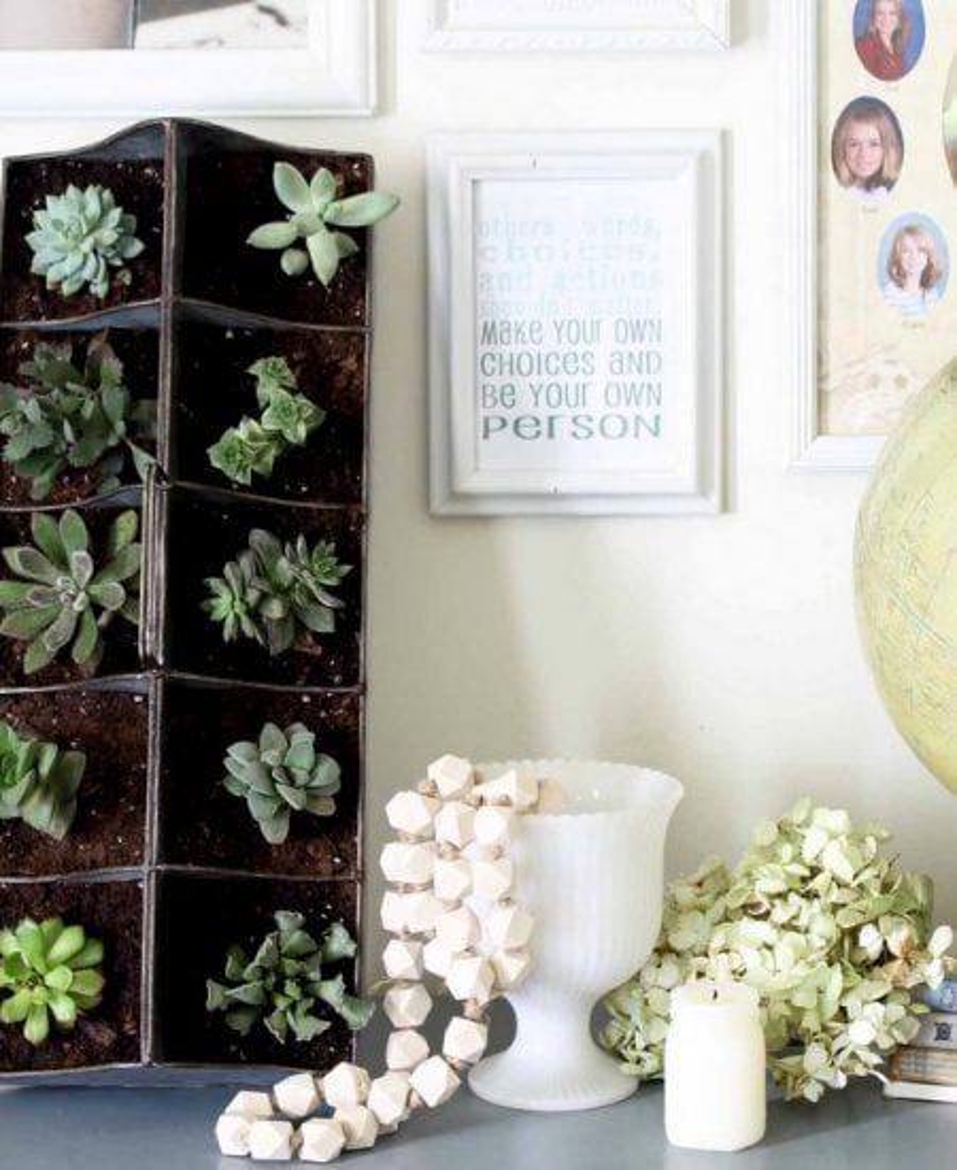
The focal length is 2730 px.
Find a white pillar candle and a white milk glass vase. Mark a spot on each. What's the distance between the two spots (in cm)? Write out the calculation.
White pillar candle: pixel (715, 1066), depth ≈ 142.4 cm
White milk glass vase: pixel (579, 926), depth ≈ 147.2 cm
Gap across the image ≈ 9.7 cm
Depth gap = 147.2 − 142.4 = 4.8 cm
Total distance = √(gap across the image² + depth gap²) = √(9.7² + 4.8²) = 10.8 cm
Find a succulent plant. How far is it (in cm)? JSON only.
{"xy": [288, 983], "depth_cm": 151.1}
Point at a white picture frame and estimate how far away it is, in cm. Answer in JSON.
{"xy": [619, 343], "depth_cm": 167.0}
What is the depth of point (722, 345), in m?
1.673
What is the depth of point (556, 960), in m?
1.475
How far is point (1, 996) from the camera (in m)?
1.526
